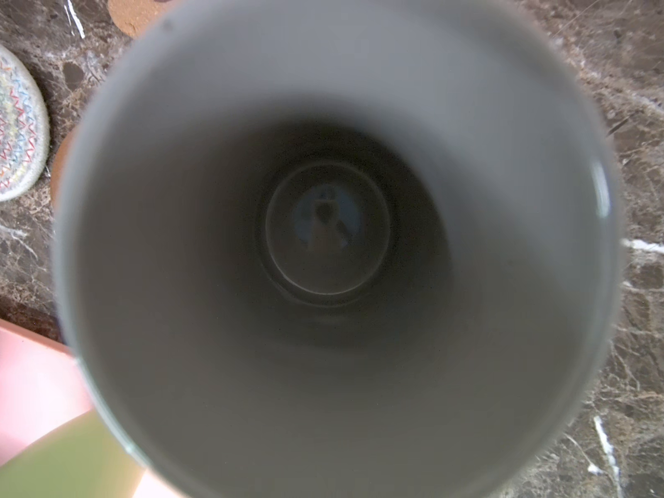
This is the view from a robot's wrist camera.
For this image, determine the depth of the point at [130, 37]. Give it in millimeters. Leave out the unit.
184
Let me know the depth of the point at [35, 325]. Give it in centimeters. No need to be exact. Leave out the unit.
22
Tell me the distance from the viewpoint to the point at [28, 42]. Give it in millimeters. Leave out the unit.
192
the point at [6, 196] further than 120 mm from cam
Yep.
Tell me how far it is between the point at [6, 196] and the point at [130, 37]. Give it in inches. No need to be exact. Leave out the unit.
6
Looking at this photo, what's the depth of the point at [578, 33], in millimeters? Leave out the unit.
177
